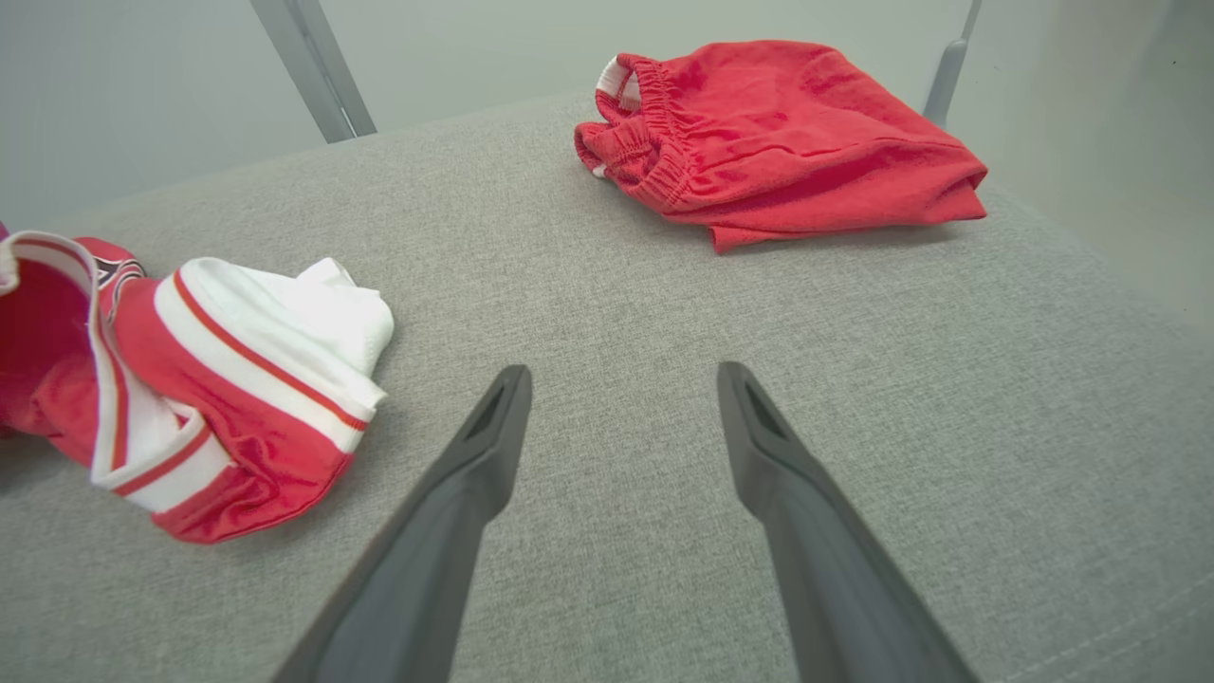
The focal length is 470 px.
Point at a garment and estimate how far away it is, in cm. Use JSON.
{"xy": [756, 140], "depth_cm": 22.1}
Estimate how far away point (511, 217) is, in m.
0.259
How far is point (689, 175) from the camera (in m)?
0.227
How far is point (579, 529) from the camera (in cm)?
15.5
